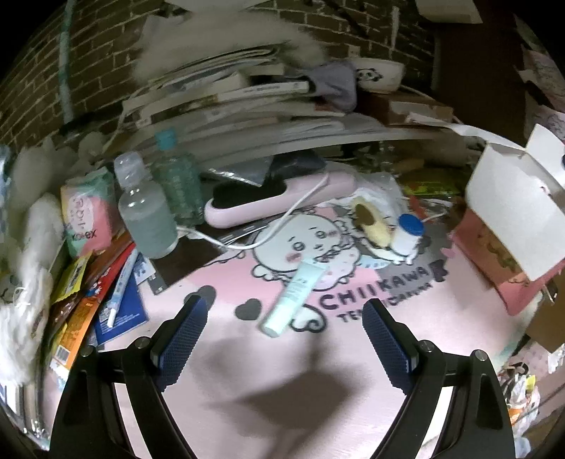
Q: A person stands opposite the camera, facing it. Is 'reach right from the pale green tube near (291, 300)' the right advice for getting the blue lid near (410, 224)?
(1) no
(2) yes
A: 1
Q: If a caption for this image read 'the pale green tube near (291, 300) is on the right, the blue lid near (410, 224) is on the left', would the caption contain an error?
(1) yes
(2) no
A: 1
